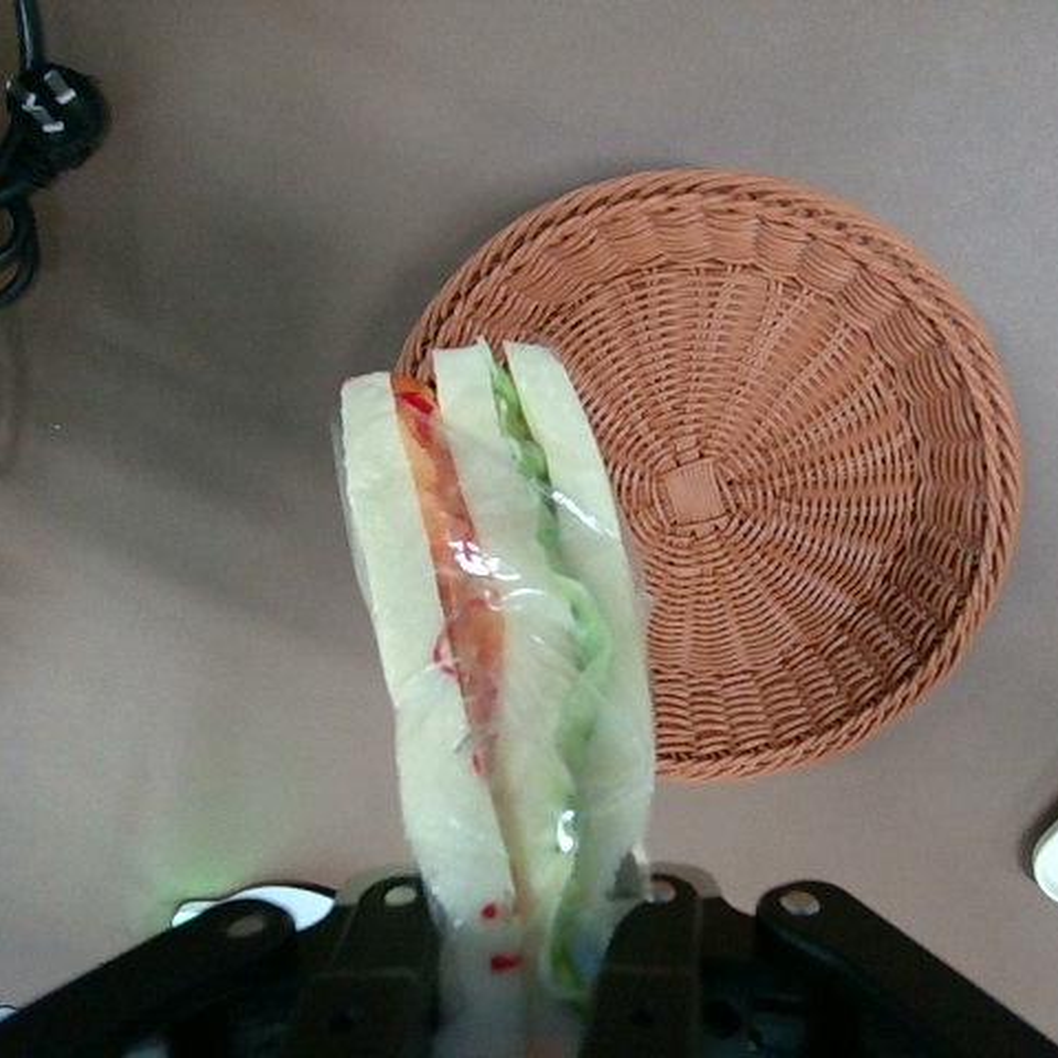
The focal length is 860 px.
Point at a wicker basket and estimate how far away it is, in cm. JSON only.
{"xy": [807, 463], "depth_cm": 41.8}
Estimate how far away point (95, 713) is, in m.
0.548
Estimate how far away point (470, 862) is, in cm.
10.9
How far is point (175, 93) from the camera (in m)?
0.395
